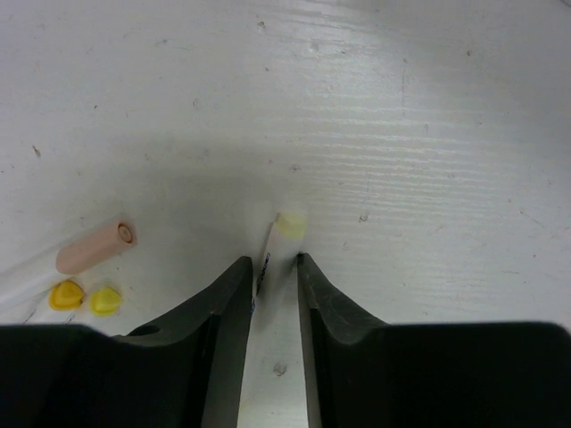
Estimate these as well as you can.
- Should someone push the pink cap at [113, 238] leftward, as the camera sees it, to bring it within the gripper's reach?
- No.
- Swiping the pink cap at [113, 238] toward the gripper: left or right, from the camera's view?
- Right.
